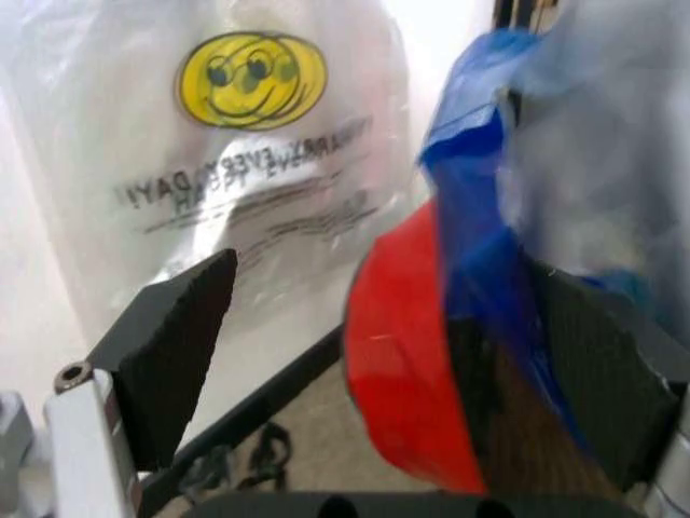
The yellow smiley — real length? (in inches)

Around 5.1 inches

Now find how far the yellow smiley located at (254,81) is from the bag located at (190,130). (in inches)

Around 2.6 inches

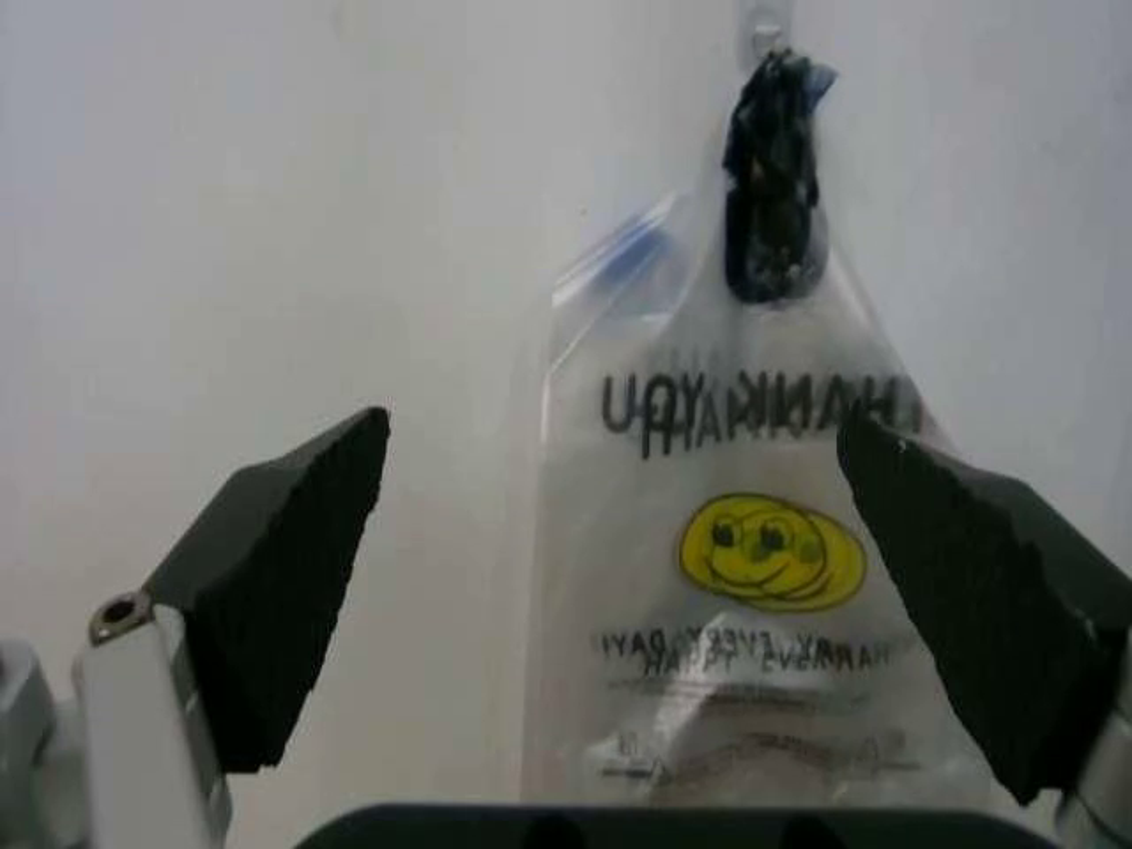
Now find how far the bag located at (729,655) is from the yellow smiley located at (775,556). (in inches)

Around 2.6 inches

